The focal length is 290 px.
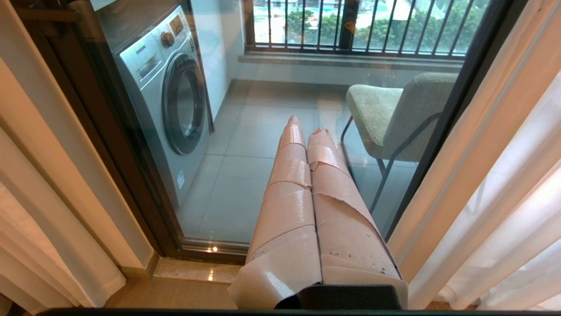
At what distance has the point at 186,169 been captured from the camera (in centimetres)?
103.3

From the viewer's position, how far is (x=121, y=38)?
0.707 meters

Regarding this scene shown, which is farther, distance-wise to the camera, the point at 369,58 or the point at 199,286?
the point at 199,286

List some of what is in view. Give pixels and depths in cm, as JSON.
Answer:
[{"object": "green chair", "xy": [395, 114], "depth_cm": 76.3}]

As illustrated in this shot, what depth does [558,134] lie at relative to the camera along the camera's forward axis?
51.7cm

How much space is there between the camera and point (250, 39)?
67.8 centimetres

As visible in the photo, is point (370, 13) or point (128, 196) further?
point (128, 196)

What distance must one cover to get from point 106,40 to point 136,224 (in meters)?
0.740

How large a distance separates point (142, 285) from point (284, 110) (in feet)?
3.618

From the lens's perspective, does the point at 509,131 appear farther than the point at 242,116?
No

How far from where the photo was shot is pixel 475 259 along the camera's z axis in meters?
0.890

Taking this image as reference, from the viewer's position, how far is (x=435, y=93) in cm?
70.2

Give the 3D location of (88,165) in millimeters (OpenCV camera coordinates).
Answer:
(-602, 3, 886)

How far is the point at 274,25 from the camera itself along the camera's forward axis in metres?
0.648

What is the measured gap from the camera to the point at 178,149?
0.969m

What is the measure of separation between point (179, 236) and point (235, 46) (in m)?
0.949

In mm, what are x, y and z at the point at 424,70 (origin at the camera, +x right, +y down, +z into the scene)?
(339, -222, 665)

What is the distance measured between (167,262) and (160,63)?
1.018m
